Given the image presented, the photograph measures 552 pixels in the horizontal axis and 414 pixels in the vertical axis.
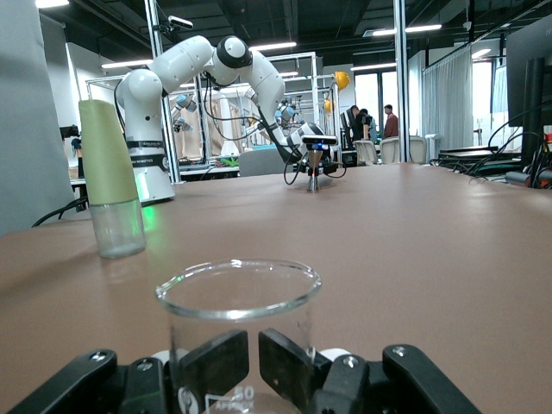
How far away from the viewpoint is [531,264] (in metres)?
0.352

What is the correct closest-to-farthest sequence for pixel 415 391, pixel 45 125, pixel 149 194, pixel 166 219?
1. pixel 415 391
2. pixel 166 219
3. pixel 149 194
4. pixel 45 125

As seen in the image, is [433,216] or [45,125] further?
[45,125]

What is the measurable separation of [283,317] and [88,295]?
0.359 meters

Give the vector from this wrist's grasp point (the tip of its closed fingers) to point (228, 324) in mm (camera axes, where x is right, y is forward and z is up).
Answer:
(-3, -68, 26)

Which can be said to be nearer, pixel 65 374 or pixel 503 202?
pixel 65 374

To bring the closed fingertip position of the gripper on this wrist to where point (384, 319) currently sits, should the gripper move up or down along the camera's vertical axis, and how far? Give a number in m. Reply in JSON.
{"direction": "down", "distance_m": 0.032}

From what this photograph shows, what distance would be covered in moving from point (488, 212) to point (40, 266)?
2.428ft

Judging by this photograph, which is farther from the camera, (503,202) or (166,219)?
(166,219)

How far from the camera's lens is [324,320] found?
0.280m

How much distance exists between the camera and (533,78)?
0.954 m

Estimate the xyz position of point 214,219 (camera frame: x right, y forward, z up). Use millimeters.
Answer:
(-140, 737, -25)

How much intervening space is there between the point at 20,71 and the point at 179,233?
149.1 centimetres

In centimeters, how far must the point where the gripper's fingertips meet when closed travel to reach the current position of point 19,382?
19.7

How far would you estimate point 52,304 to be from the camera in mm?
363

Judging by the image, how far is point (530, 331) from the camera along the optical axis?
9.38 inches

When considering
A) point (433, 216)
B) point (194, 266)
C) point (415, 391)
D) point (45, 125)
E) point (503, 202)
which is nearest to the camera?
point (415, 391)

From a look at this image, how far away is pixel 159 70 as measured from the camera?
1.024 metres

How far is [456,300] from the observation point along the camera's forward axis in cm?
29.2

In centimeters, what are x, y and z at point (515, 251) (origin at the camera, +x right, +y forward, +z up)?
(28.1, 39.2, -5.1)

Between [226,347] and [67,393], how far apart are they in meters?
0.042

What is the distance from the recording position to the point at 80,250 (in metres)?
0.575

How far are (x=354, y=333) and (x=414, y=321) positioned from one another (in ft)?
0.169

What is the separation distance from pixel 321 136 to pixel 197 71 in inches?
18.69

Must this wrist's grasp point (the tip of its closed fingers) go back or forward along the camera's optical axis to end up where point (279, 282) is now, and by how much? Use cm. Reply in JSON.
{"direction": "back", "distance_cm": 3.0}

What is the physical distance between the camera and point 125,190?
0.506 m

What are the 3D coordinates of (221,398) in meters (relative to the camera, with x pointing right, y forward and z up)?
(-0.016, 0.094, -0.054)
